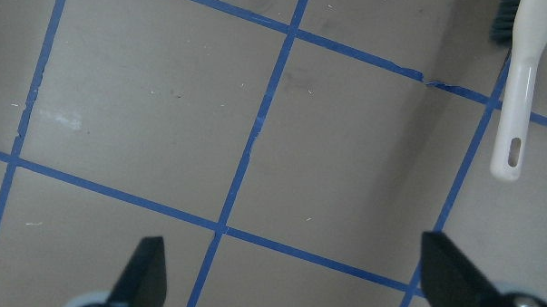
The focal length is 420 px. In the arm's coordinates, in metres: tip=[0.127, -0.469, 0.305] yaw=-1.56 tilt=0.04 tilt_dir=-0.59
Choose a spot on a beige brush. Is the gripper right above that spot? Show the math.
Beige brush: pixel (520, 55)
Going straight down, the gripper lands at: (265, 125)
Gap right in the image ≈ 0.245 m
Gap up in the image ≈ 0.071 m
Image right, in the arm's axes = (cos(yaw), sin(yaw)) = (cos(-1.56), sin(-1.56)) = (0.011, -1.000)
Image up, in the arm's axes = (-sin(yaw), cos(yaw)) = (1.000, 0.011)
Move = gap right × image right + gap up × image up = 0.245 × (0.011, -1.000) + 0.071 × (1.000, 0.011) = (0.074, -0.244) m
Goal = tip + move = (0.127, -0.469) + (0.074, -0.244) = (0.201, -0.713) m
Distance to move = √(0.074² + (-0.244)²) = 0.255 m
Lined up (within 0.02 m)? 0.255 ≥ 0.02, so no
